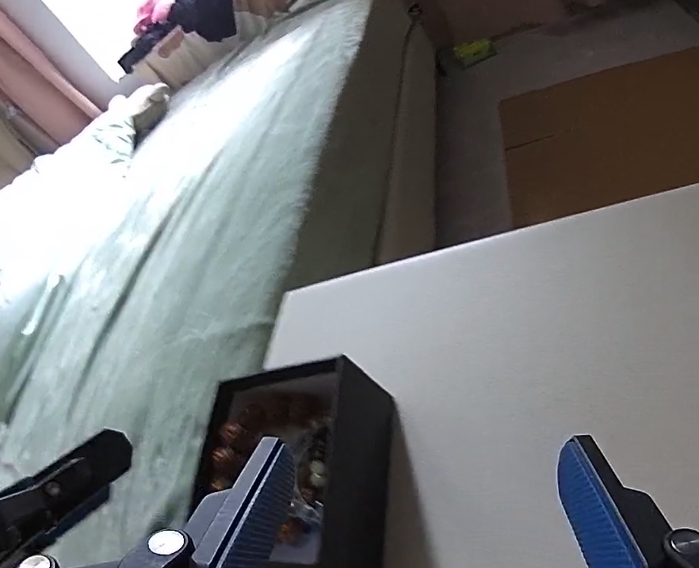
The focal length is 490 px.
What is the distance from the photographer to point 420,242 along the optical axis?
80.4cm

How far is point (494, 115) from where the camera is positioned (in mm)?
1217

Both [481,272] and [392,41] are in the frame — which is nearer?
[481,272]

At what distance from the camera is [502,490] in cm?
21.8

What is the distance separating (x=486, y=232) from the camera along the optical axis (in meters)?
0.968

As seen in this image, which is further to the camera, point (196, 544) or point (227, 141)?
point (227, 141)

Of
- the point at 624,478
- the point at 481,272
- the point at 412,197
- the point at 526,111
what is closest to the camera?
the point at 624,478

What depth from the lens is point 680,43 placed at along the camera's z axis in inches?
38.49

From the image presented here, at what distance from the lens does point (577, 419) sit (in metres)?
0.216

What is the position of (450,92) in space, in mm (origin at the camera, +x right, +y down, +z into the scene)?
(299, -605, 1425)

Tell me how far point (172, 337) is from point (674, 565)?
514mm

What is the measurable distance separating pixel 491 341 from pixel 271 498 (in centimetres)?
20.6

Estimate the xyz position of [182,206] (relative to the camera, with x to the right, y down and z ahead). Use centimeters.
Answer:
(-27.4, -12.8, 76.0)

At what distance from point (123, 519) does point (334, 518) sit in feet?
0.951

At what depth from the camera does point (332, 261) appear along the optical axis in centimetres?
54.7

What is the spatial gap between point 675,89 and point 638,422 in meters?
1.073

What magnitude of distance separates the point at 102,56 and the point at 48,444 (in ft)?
5.962

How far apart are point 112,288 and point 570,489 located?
798 millimetres

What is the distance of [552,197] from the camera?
918mm

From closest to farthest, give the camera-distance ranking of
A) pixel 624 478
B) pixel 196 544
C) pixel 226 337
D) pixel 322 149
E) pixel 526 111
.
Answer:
1. pixel 196 544
2. pixel 624 478
3. pixel 226 337
4. pixel 322 149
5. pixel 526 111

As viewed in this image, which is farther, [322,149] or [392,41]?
[392,41]

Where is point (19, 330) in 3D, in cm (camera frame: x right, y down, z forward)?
(-70.5, 8.2, 85.9)

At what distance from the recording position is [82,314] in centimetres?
79.9
